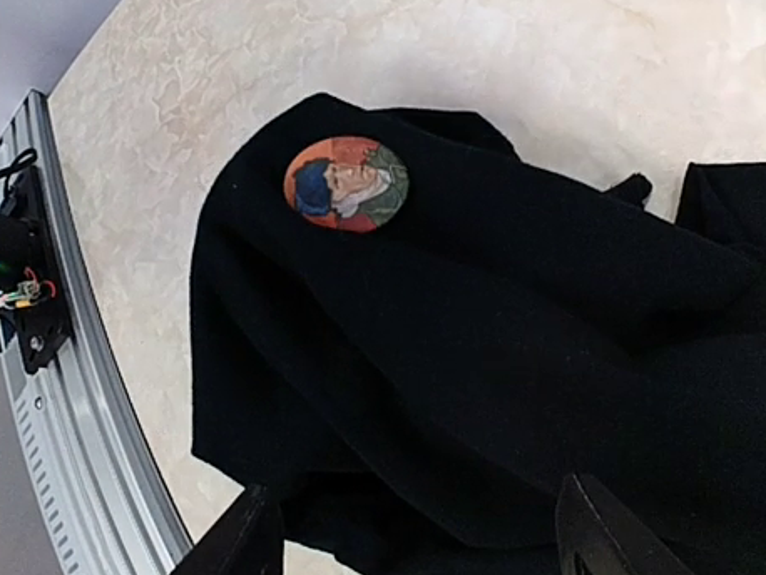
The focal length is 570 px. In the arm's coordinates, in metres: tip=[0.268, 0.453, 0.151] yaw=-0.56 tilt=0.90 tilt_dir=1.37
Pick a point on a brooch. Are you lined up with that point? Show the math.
Brooch: pixel (348, 184)
Spot straight below the gripper: (515, 471)
Gap right in the picture ≈ -0.045 m
Gap up in the picture ≈ 0.094 m
Picture right, in the arm's axes = (cos(yaw), sin(yaw)) = (cos(-0.56), sin(-0.56)) = (0.847, -0.531)
Picture up, in the arm's axes = (-sin(yaw), cos(yaw)) = (0.531, 0.847)
Move = gap right × picture right + gap up × picture up = -0.045 × (0.847, -0.531) + 0.094 × (0.531, 0.847) = (0.012, 0.104) m
Goal = tip + move = (0.268, 0.453) + (0.012, 0.104) = (0.280, 0.557) m
Length of the move = √(0.012² + 0.104²) = 0.105 m
Lined up (within 0.02 m)? 0.105 ≥ 0.02, so no
